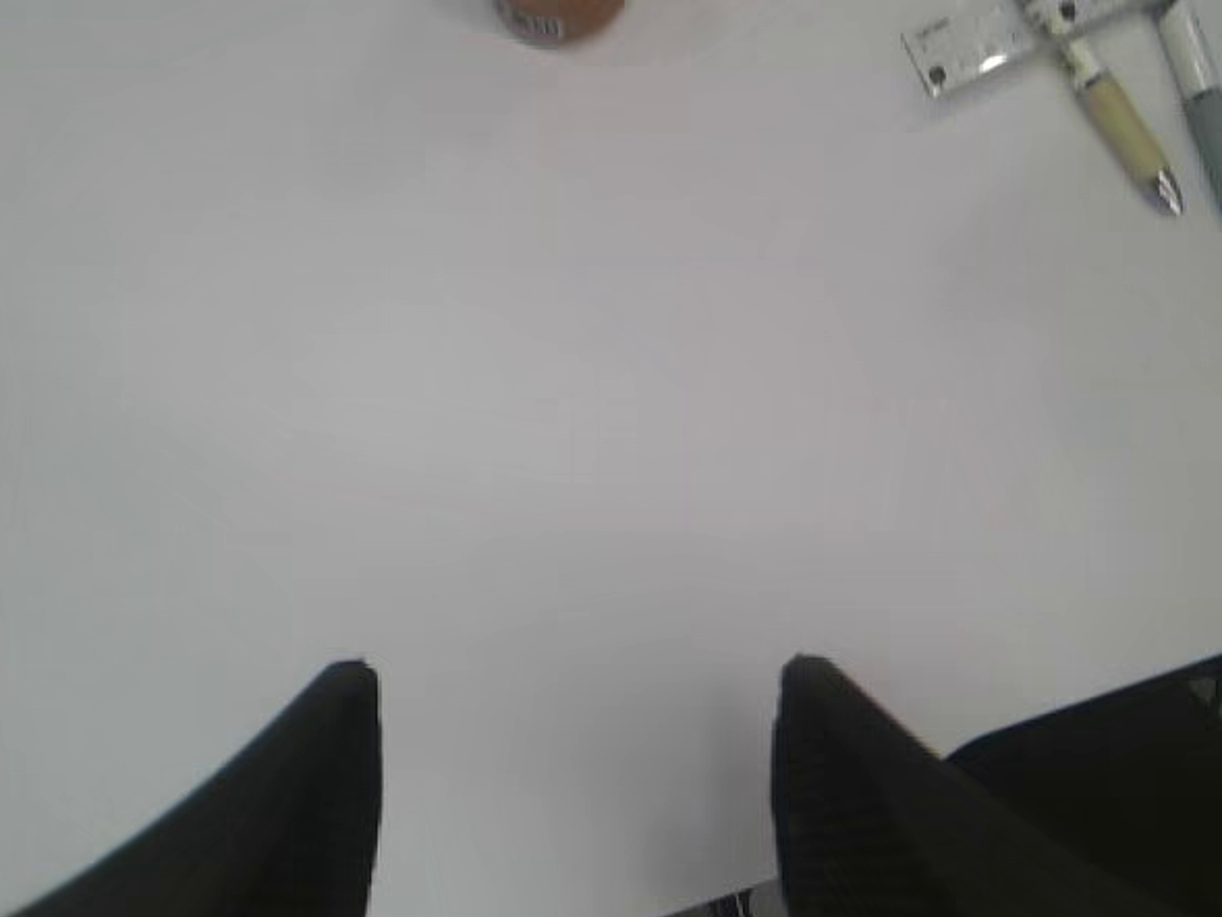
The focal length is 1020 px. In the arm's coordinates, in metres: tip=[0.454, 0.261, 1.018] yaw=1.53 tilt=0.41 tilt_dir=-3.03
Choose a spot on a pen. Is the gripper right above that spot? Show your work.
Pen: pixel (1206, 119)
Spot straight below the gripper: (612, 574)
Gap right in the picture: about 0.204 m
Gap up in the picture: about 0.161 m
Picture right, in the arm's axes = (cos(yaw), sin(yaw)) = (cos(1.53), sin(1.53)) = (0.041, 0.999)
Picture up, in the arm's axes = (-sin(yaw), cos(yaw)) = (-0.999, 0.041)
Move = gap right * picture right + gap up * picture up = 0.204 * (0.041, 0.999) + 0.161 * (-0.999, 0.041) = (-0.152, 0.210) m
Goal = tip + move = (0.454, 0.261) + (-0.152, 0.210) = (0.302, 0.471) m
Distance to move = sqrt((-0.152)^2 + 0.210^2) = 0.259 m
Lined up (within 0.02 m)? 0.259 >= 0.02, so no
